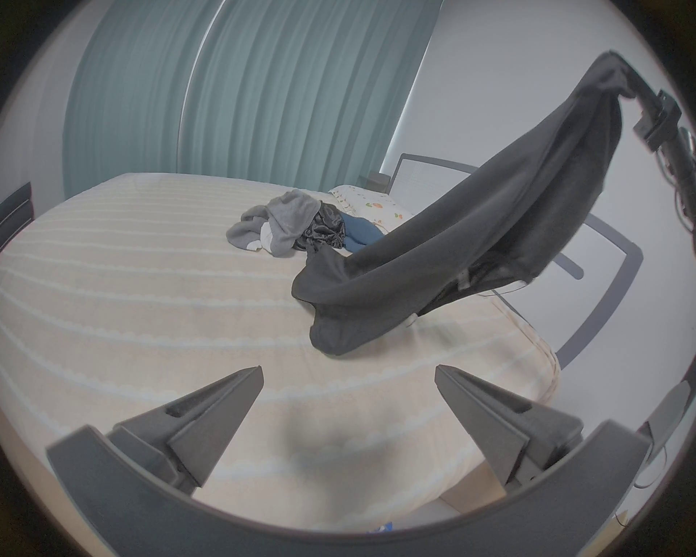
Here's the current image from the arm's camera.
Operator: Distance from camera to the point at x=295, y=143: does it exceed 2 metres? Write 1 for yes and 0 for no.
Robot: 0
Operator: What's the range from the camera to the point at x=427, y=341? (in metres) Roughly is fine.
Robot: 0.33
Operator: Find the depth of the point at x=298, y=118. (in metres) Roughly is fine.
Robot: 1.12
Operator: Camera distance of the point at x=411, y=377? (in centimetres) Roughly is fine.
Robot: 26
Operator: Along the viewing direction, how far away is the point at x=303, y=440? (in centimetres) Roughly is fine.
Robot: 15
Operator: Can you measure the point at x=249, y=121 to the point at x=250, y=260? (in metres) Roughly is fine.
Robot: 1.38
